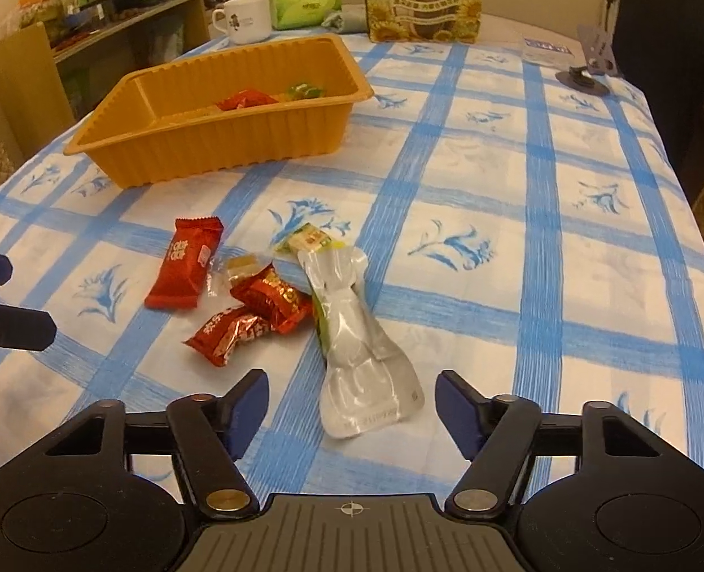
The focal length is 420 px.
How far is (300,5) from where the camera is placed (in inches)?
26.68

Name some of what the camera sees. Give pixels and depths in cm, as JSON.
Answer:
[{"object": "silver pouch", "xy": [361, 356], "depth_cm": 20.9}]

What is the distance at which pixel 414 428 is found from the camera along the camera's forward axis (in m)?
0.202

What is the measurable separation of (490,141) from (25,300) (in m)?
0.444

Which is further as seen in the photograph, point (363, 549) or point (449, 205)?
point (449, 205)

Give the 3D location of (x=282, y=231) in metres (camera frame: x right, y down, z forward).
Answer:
(-0.050, -0.039, 0.302)

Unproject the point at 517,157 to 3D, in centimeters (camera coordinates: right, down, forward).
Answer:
(15.5, -12.0, 36.2)

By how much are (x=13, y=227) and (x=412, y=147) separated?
16.50 inches

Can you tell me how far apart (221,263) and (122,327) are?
8.1 centimetres

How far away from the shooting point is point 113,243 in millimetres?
305

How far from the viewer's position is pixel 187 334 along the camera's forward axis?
244mm

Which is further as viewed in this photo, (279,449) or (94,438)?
(279,449)

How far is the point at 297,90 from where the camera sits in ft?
1.456

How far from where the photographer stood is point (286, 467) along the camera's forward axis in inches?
7.49

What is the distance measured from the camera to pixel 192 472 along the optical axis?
0.207 feet

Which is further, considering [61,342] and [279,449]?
[61,342]

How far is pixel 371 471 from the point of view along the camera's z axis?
188 mm
